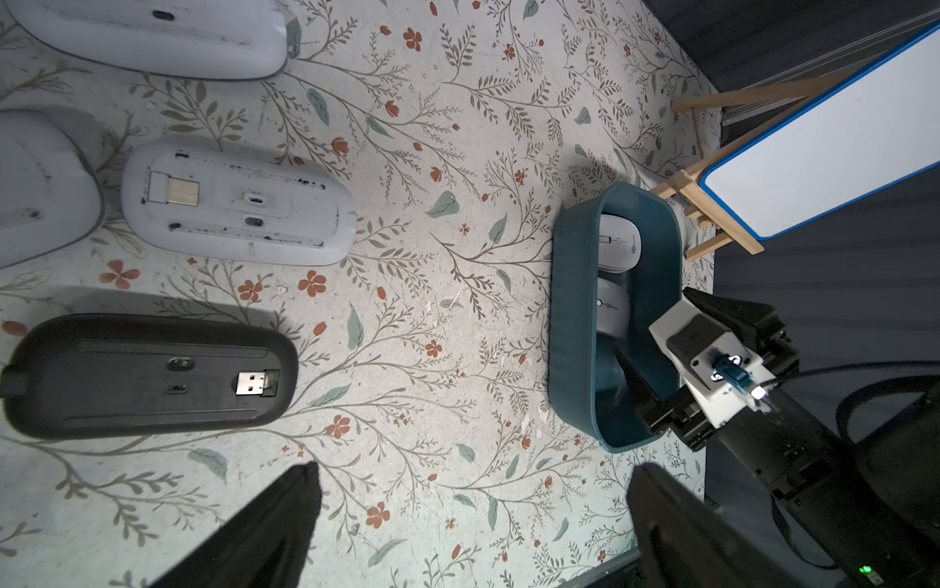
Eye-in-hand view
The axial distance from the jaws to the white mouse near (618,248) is 28.0 centimetres.
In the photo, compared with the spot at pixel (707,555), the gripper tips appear higher.
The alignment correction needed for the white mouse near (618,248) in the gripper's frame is 16.3 centimetres to the right and 3.4 centimetres down.
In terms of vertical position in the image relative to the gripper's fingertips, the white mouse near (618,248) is further up.
